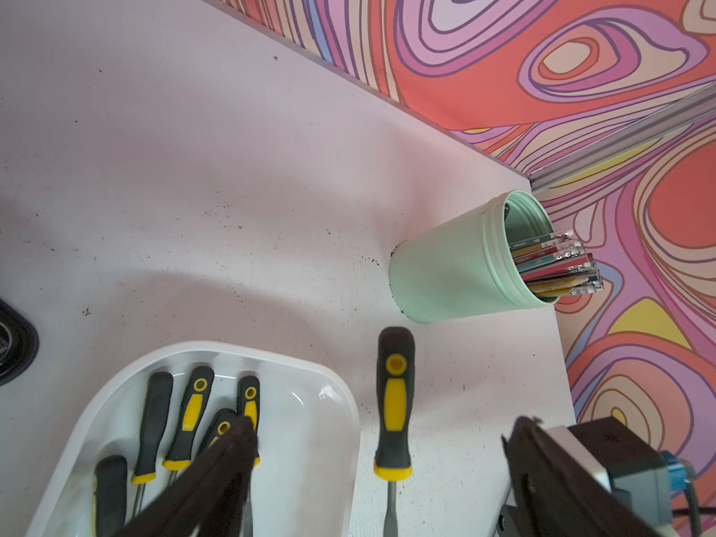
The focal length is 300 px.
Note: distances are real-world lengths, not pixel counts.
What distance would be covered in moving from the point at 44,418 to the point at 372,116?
410 mm

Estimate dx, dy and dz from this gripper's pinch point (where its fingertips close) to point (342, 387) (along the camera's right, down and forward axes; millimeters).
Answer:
(-19, 36, 136)

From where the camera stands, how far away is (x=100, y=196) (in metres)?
0.234

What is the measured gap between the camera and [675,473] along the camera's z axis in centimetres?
11.9

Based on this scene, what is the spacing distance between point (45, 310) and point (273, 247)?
6.04 inches

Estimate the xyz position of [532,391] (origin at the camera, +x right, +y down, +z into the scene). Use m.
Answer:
(0.291, 0.192, 0.479)

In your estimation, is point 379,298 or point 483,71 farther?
point 483,71

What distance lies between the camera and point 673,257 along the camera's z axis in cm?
48.5

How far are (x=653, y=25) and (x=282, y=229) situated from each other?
1.784ft

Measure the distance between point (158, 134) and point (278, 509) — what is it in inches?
12.00

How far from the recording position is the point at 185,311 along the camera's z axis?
24.6 cm

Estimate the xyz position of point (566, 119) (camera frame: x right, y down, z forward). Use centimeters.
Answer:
(38.6, -25.8, 52.2)

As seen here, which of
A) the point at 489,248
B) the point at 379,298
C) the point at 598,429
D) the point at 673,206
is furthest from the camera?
the point at 673,206

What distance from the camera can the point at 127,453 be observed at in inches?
8.27

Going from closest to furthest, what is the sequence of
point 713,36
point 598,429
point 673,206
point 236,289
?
point 598,429 < point 236,289 < point 713,36 < point 673,206

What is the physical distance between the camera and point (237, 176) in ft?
0.963

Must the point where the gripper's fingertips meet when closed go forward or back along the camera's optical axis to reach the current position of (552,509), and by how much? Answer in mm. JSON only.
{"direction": "back", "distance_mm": 20}

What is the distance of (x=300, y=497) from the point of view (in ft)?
0.833

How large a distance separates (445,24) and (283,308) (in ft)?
1.252

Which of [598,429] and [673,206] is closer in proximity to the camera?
[598,429]

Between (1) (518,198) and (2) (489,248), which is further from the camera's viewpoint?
(1) (518,198)

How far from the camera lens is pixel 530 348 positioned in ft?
1.656

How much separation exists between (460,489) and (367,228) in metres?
0.311

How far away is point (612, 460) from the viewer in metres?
0.126

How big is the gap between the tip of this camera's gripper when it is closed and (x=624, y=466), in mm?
116

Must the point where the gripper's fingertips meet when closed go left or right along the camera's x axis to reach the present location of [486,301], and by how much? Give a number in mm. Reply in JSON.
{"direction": "right", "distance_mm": 113}

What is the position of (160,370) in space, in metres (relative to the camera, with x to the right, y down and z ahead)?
(-0.136, 0.066, 0.221)
